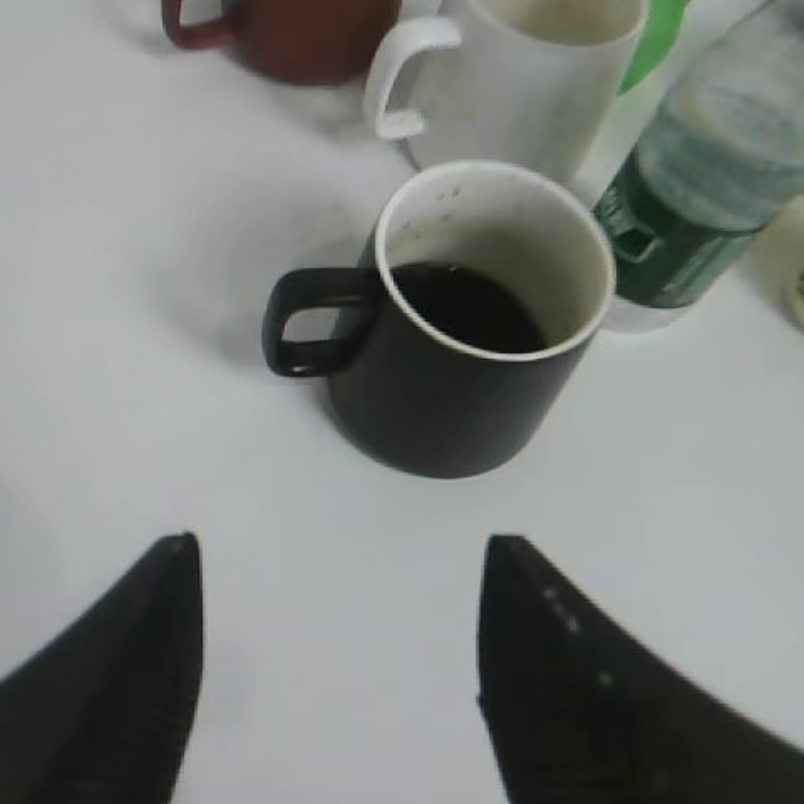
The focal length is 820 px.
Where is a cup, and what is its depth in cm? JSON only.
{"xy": [446, 360], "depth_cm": 25.9}
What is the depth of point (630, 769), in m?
0.07
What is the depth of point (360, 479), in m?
0.32
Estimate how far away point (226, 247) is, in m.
0.36
